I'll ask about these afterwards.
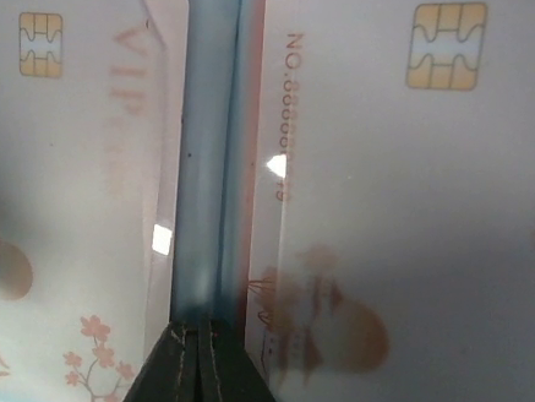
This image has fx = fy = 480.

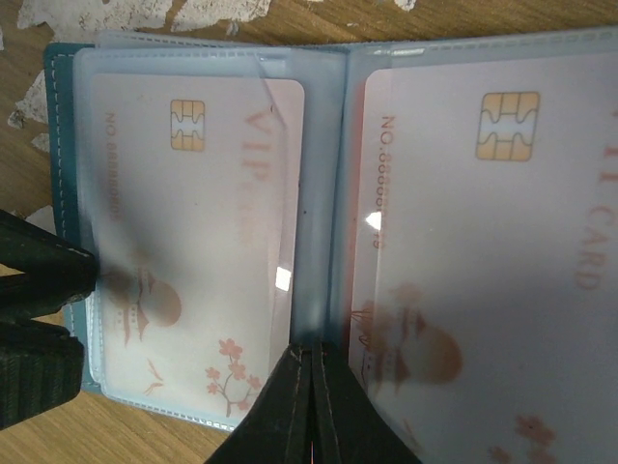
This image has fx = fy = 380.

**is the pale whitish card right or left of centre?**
Left.

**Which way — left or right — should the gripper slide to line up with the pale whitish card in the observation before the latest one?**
Left.

